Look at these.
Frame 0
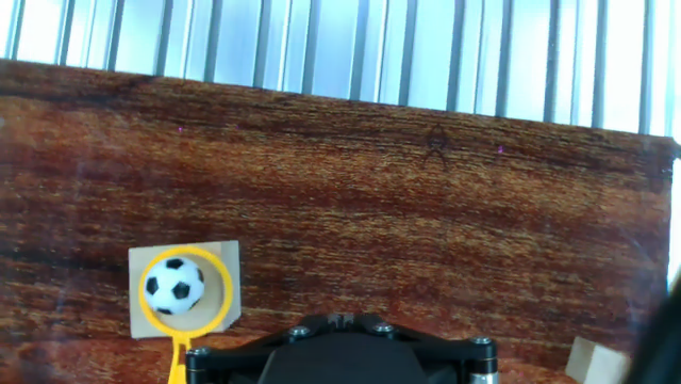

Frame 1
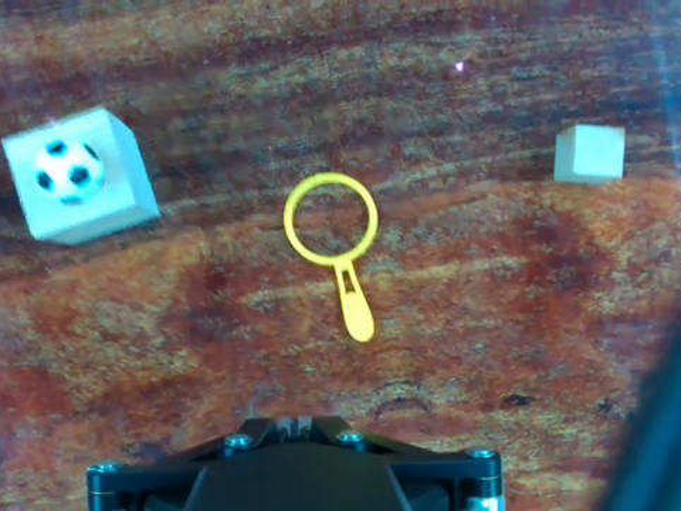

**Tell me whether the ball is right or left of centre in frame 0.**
Left

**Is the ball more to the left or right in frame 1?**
Left

